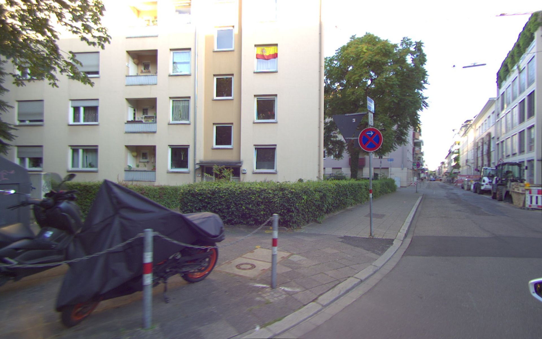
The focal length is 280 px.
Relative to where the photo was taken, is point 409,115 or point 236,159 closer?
point 236,159

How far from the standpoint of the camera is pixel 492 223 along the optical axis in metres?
9.03

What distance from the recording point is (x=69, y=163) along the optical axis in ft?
57.3

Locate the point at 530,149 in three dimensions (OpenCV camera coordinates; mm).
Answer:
(24589, -2083, 26614)

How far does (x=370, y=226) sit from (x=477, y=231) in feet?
9.36

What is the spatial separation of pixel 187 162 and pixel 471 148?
67.9 m

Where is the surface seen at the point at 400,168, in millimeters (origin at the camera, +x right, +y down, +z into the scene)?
(18763, -456, 40779)

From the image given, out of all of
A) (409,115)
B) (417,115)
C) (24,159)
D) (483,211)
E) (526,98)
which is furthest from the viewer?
(526,98)

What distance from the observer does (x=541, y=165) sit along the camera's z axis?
84.4ft

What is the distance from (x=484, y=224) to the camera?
898 cm

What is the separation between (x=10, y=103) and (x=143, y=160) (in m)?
9.15

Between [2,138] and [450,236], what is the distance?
24.7m

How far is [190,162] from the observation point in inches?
645

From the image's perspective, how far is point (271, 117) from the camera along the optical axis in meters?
15.9

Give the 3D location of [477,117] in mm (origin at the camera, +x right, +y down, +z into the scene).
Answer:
(41068, -10446, 55735)

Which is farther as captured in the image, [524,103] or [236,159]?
[524,103]

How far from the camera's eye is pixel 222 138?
20.1 meters

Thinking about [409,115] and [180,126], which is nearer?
[180,126]

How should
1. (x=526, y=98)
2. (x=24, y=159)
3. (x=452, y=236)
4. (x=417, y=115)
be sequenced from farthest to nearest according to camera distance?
(x=526, y=98) → (x=417, y=115) → (x=24, y=159) → (x=452, y=236)

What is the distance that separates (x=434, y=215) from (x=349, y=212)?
344cm

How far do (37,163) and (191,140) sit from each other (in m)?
12.3

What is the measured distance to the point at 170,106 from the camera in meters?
16.7

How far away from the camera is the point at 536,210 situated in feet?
42.3
